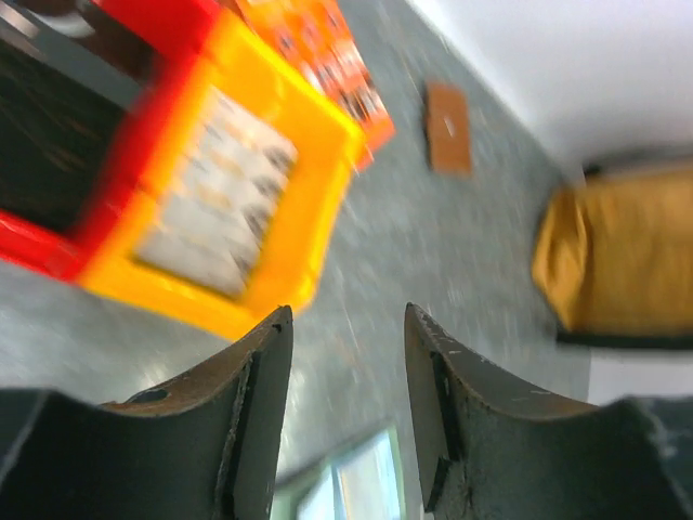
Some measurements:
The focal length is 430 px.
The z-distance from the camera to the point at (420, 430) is 11.7 cm.
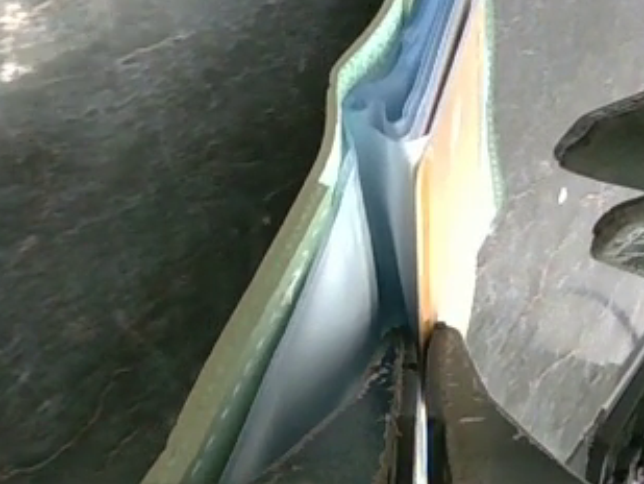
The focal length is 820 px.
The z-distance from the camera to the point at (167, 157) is 12.2 cm.
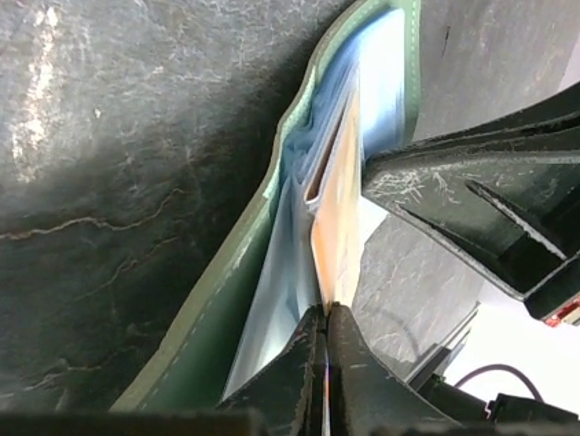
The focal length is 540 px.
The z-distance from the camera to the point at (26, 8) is 8.0 cm.
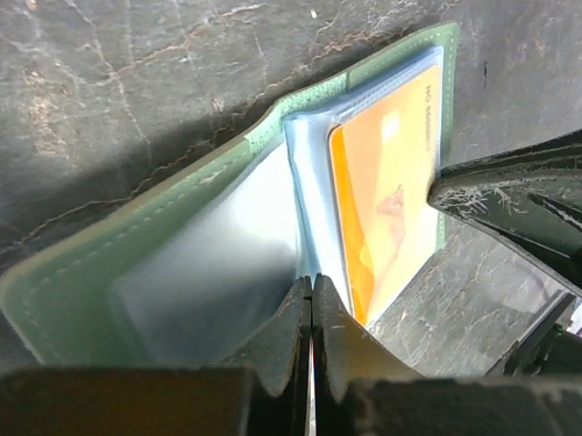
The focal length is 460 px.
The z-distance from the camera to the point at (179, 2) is 9.7 cm.
